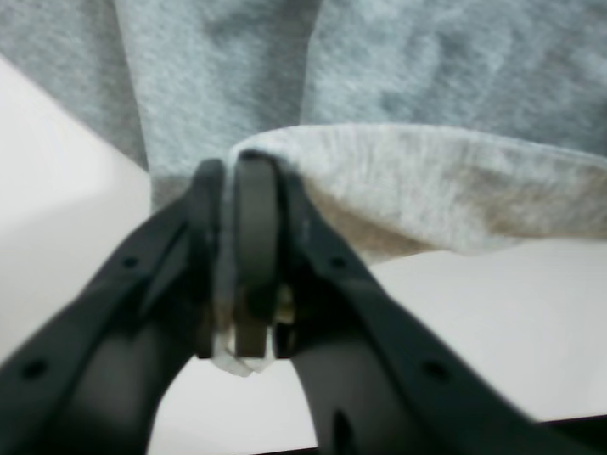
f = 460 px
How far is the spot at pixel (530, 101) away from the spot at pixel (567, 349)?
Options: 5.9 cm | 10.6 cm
10.6 cm
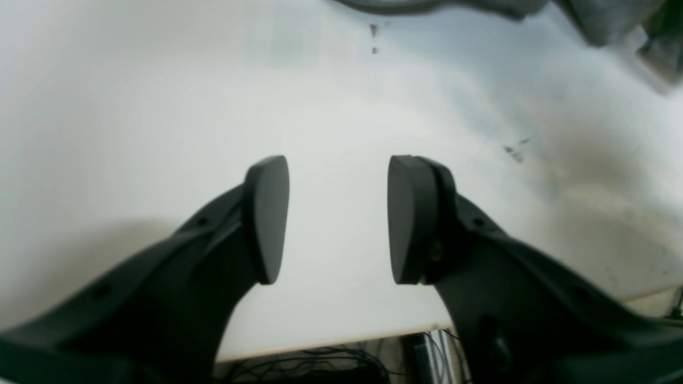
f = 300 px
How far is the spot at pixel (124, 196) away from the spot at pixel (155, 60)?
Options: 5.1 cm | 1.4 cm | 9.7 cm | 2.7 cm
9.7 cm
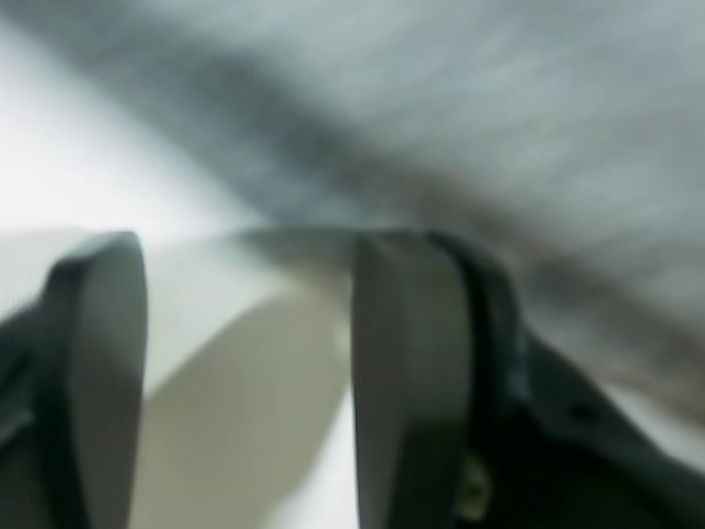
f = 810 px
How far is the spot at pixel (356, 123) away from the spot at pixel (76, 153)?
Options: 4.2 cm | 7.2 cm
4.2 cm
